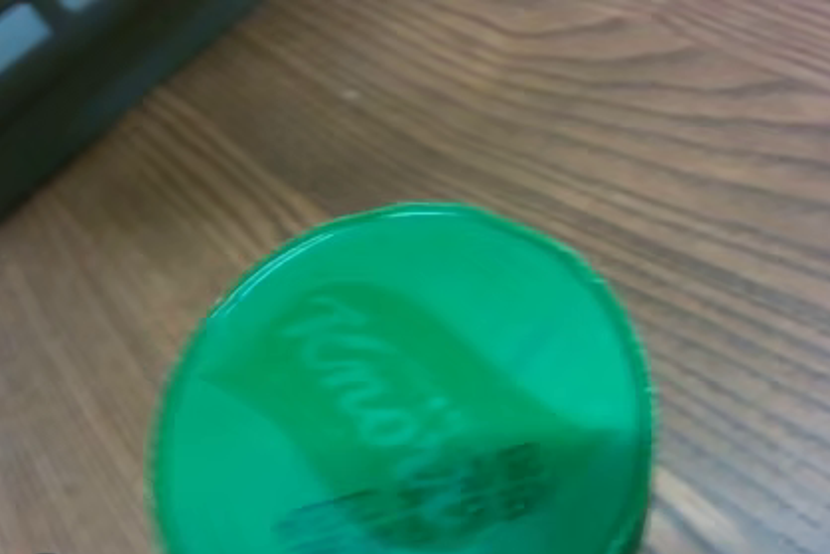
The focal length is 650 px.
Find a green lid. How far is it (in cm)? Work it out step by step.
Location: (404, 439)
Endpoints: (164, 401), (647, 497)
Apparent size = sqrt((647 - 164)^2 + (497 - 401)^2) = 492 px
Physical size ≈ 6.4 cm
Depth = focal length * physical size / apparent size = 650 * 6.4 / 492 = 8.5 cm
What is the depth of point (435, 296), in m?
0.087
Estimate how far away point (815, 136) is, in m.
0.179
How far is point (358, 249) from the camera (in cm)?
9.4
